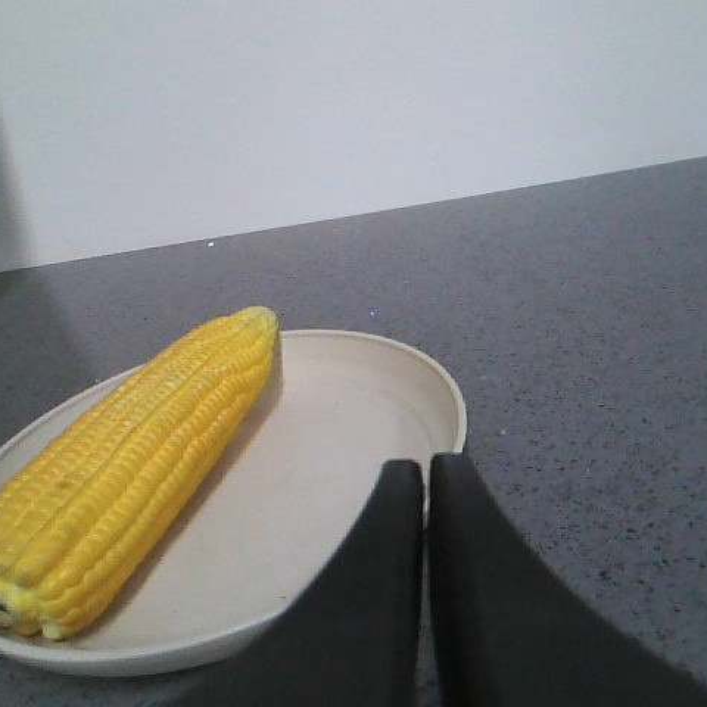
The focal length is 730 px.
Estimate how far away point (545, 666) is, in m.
0.064
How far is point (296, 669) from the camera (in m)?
0.065
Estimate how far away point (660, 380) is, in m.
0.304
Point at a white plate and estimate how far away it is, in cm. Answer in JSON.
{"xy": [366, 401], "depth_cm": 30.7}
